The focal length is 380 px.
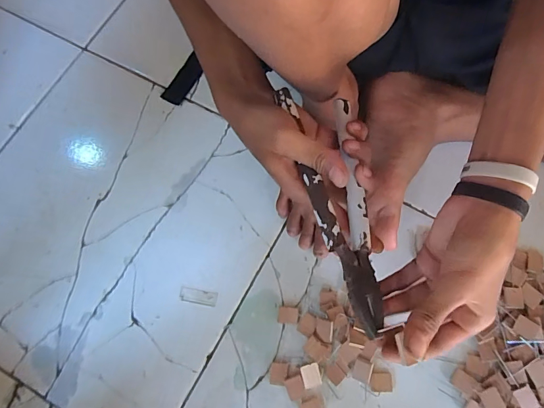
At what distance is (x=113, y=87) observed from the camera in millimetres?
588

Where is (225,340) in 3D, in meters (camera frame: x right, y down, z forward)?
(-0.050, 0.160, 0.477)

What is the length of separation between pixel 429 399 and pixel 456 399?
30 millimetres

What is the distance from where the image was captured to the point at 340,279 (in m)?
0.466

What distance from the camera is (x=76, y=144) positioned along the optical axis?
0.573 metres

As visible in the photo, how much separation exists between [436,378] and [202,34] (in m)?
0.436

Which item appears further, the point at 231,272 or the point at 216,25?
the point at 231,272

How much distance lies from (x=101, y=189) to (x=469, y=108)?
48.7 centimetres

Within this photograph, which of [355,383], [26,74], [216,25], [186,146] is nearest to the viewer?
[216,25]

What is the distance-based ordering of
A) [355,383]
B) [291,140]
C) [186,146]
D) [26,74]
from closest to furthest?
1. [291,140]
2. [355,383]
3. [186,146]
4. [26,74]

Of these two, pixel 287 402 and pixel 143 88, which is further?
pixel 143 88

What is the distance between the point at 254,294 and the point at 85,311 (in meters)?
0.207

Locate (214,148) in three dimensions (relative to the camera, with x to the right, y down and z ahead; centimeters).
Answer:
(-7.5, -7.6, 54.2)

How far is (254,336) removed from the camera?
0.471 meters

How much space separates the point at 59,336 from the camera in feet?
1.691

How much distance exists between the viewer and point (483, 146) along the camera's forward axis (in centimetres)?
29.1

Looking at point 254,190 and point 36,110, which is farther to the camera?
point 36,110

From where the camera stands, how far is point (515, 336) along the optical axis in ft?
1.299

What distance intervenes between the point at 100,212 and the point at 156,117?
0.148 metres

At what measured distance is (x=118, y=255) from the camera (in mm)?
526

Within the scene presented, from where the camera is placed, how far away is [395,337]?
288 mm

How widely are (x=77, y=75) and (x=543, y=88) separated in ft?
1.973

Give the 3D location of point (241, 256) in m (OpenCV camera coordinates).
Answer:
(-0.034, 0.065, 0.499)
